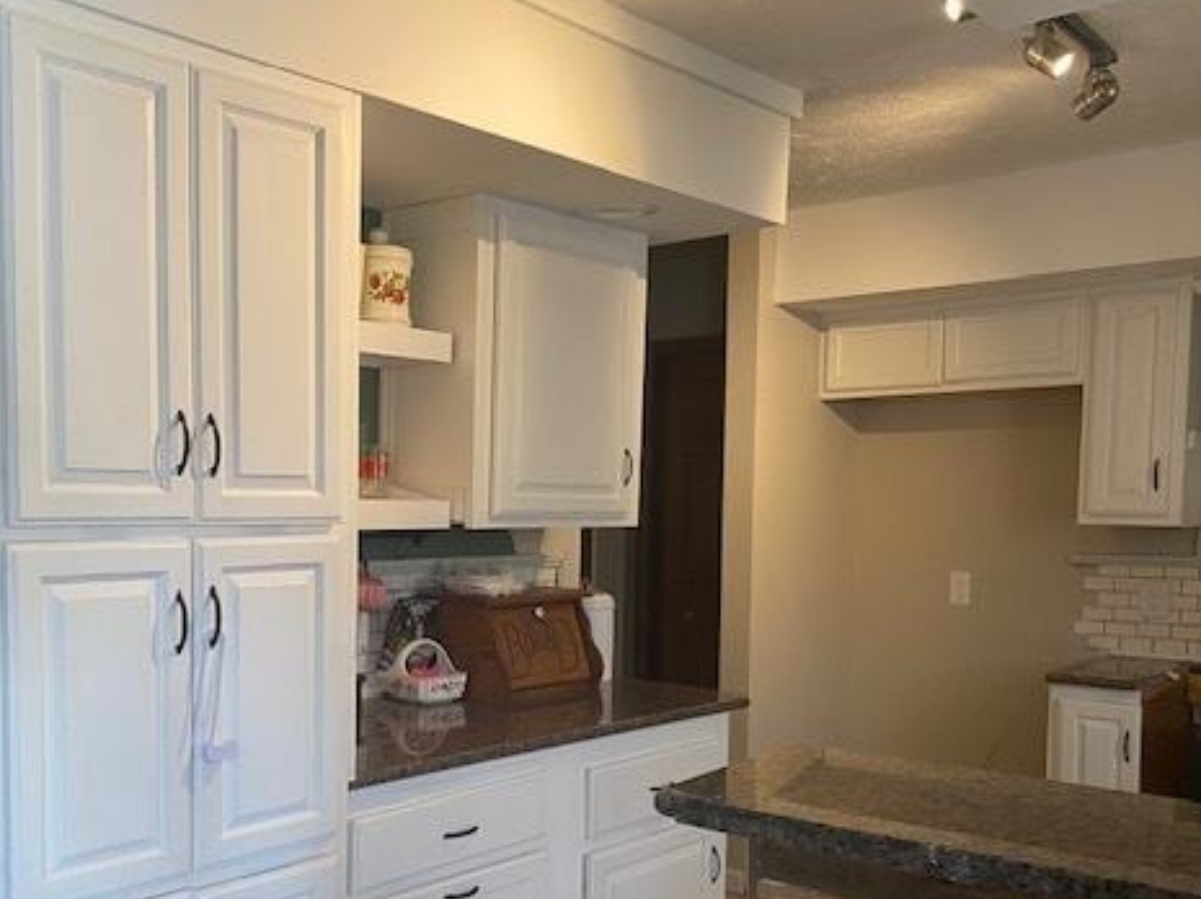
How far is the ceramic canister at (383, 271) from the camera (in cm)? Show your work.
Edges: (381, 229), (378, 322)
Physical size ≈ 20.0 cm
Size in the image = √((381 - 378)² + (322 - 229)²) = 93 px
Focal length ≈ 1250 px
Distance = focal length × physical size / size in the image = 1250 × 20.0 / 93 = 268.8 cm
